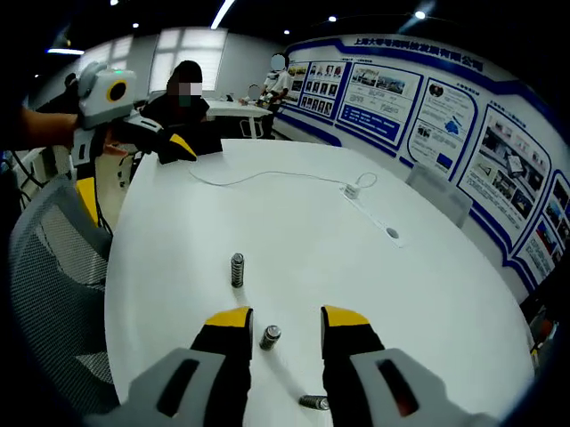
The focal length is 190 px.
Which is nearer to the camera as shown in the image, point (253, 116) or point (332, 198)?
point (332, 198)

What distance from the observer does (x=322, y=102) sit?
2.80 m

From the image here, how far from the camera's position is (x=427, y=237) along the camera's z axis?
47.1cm

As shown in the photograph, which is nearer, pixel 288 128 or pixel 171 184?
pixel 171 184

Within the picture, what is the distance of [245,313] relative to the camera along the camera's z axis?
0.09m

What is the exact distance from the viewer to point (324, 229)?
38.1 centimetres

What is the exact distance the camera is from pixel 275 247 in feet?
1.02

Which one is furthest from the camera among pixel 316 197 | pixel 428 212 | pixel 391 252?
pixel 428 212

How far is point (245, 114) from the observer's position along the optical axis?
1890 millimetres

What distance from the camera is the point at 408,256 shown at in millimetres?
370

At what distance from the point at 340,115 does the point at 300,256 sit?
2934 millimetres

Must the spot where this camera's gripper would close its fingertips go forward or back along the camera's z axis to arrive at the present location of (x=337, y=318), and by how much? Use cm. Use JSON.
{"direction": "back", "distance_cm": 3.8}

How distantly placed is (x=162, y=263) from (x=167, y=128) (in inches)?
14.89

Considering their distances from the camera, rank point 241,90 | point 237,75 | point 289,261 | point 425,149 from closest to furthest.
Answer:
point 289,261
point 425,149
point 237,75
point 241,90

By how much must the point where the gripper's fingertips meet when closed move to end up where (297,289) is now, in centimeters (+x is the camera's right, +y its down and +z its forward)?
(0.8, 3.7, 12.9)

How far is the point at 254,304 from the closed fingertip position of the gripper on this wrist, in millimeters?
117

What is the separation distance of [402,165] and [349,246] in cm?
210.9

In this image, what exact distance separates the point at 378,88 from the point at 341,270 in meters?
2.65

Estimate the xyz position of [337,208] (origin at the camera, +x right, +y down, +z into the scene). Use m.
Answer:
(0.125, -0.030, 0.463)

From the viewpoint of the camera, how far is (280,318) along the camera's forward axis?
0.21 metres

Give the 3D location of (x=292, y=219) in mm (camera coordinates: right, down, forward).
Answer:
(8, -2, 384)

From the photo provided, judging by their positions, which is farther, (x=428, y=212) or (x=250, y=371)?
(x=428, y=212)

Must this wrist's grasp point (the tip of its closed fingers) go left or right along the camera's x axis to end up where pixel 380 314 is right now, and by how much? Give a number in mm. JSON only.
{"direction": "right", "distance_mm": 140}

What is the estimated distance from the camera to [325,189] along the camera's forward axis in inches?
21.15

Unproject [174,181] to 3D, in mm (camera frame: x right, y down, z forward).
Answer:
(-284, -96, 397)

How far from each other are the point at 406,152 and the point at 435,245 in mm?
1871

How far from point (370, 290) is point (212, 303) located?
0.24 meters
